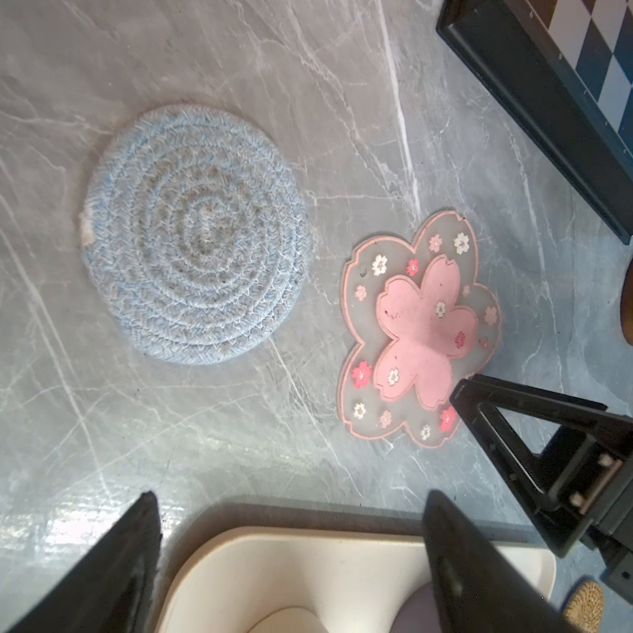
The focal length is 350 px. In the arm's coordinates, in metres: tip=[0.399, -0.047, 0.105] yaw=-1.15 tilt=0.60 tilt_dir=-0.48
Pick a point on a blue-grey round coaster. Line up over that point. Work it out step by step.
Blue-grey round coaster: pixel (195, 233)
Spot straight below the gripper: (200, 402)
Error right in the image ≈ -0.002 m
Error up in the image ≈ 0.076 m
Image right, in the arm's axes = (cos(yaw), sin(yaw)) = (cos(-1.15), sin(-1.15)) = (0.408, -0.913)
Image up, in the arm's axes = (-sin(yaw), cos(yaw)) = (0.913, 0.408)
Move = error right × image right + error up × image up = -0.002 × (0.408, -0.913) + 0.076 × (0.913, 0.408) = (0.069, 0.033) m
Goal = tip + move = (0.399, -0.047) + (0.069, 0.033) = (0.468, -0.014) m
Distance to move = √(0.069² + 0.033²) = 0.076 m
Already lined up (within 0.02 m)? 0.076 ≥ 0.02, so no
